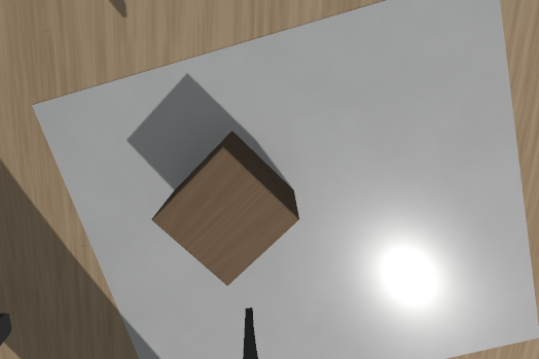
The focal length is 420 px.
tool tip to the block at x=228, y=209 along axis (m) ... 0.105
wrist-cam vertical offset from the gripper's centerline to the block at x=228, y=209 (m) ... up 0.002
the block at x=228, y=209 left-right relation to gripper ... right
